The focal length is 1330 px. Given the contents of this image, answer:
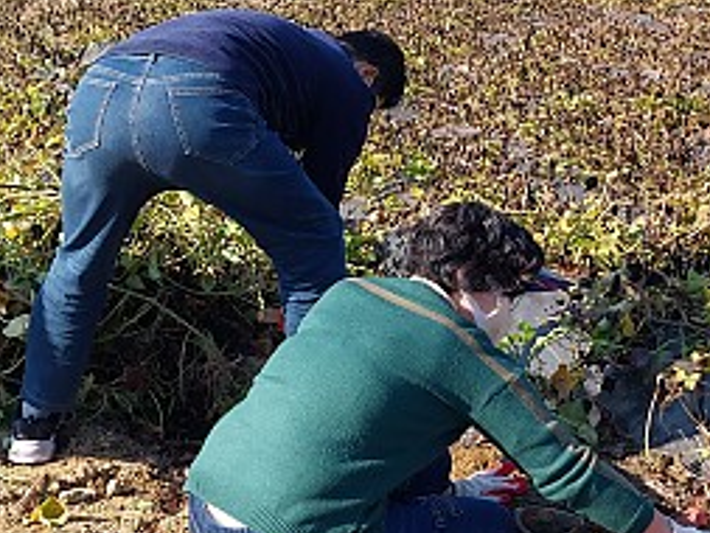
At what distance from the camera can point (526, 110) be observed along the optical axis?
628 centimetres

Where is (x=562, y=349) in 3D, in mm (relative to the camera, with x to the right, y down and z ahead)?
(604, 241, 3831)

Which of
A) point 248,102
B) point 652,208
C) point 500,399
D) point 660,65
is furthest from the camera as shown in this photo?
point 660,65

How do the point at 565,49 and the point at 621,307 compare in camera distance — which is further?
the point at 565,49

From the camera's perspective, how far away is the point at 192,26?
331 cm

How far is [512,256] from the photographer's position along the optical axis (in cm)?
250

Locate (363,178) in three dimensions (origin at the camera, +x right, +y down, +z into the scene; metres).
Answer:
(0.04, -0.35, 5.28)

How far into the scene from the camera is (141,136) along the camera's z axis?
10.2ft

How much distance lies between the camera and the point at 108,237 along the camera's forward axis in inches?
131

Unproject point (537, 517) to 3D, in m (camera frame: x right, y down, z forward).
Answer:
(0.42, 0.57, 3.00)

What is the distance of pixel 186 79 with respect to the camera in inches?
123

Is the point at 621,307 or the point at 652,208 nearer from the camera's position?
the point at 621,307

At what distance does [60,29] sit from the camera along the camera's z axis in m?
9.47

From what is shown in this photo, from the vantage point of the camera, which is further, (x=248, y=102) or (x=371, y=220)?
(x=371, y=220)

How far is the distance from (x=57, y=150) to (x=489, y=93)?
6.93 ft

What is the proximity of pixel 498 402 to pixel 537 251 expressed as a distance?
321 millimetres

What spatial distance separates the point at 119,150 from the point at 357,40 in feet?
2.38

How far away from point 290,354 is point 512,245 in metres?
0.47

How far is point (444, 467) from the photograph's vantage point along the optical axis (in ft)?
9.37

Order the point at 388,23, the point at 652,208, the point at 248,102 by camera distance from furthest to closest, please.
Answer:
the point at 388,23
the point at 652,208
the point at 248,102

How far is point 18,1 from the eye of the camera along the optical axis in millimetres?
11068

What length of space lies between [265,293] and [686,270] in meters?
1.28

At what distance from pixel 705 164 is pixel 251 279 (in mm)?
2130
